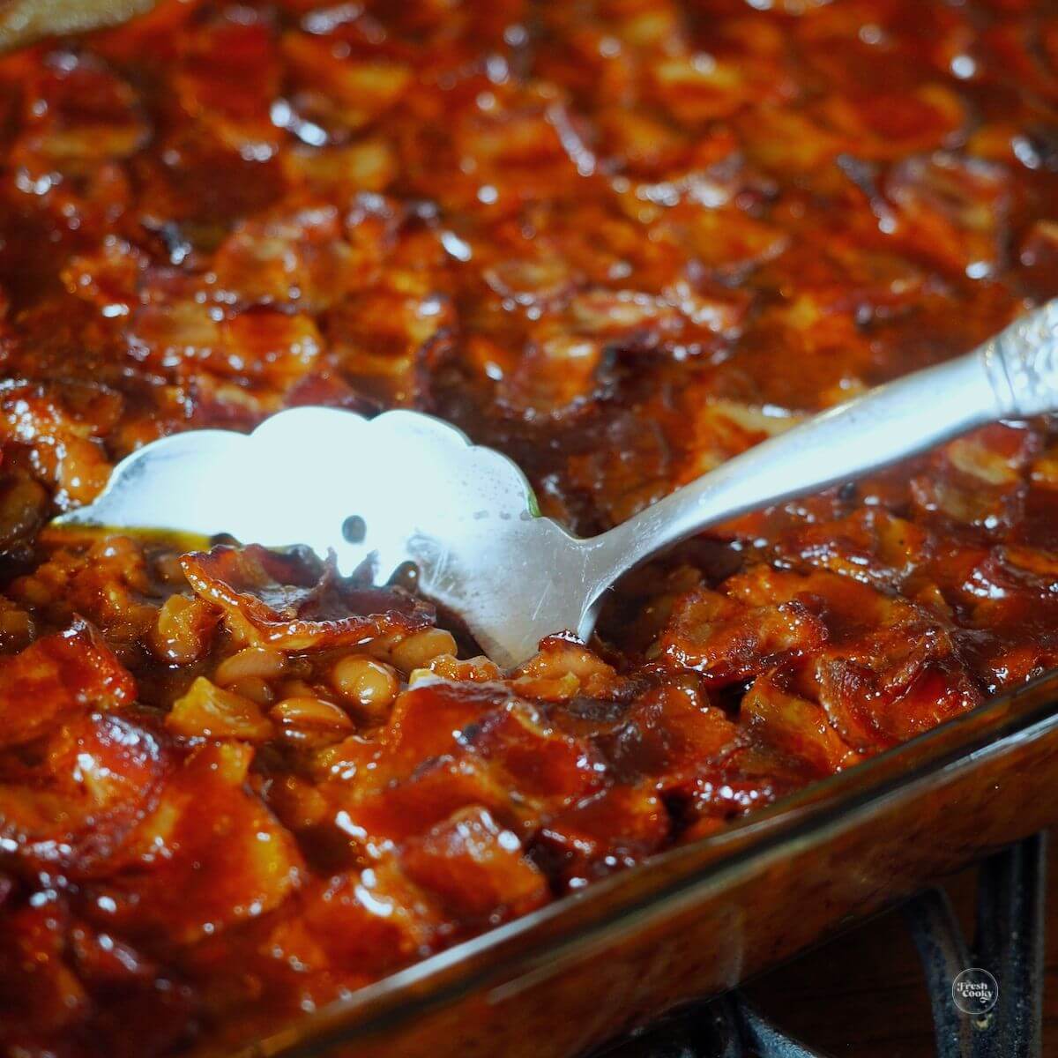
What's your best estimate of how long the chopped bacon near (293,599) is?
3.8 centimeters
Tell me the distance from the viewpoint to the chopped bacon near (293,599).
29.5 centimeters
